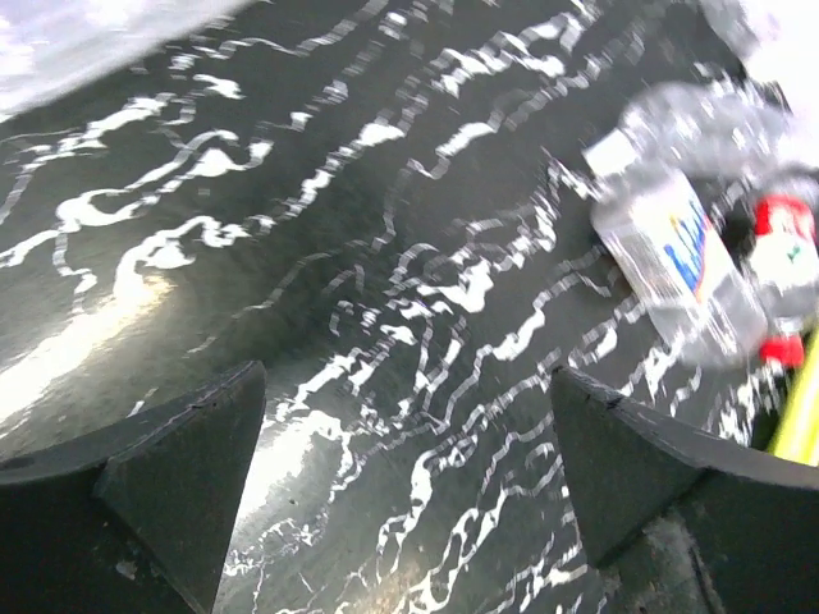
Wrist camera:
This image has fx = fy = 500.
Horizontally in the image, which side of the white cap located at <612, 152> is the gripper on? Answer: left
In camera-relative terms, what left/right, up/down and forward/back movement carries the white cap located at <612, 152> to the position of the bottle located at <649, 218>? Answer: right: 0.022 metres, down: 0.048 metres, back: 0.009 metres
